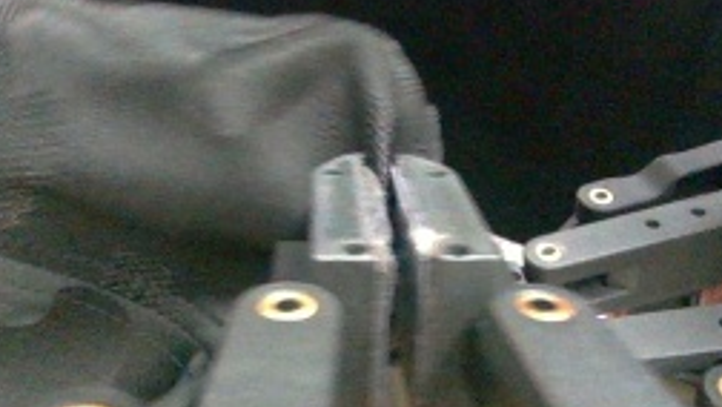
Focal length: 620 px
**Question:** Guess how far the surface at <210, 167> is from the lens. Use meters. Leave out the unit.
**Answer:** 0.114

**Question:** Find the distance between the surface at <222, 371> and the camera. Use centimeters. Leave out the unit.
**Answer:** 6.3

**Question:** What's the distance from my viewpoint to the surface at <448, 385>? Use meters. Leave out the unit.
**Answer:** 0.085

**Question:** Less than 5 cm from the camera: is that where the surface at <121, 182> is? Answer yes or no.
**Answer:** no

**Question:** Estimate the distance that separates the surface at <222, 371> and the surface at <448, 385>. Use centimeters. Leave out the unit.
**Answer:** 3.5

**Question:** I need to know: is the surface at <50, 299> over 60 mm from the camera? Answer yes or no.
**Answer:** yes

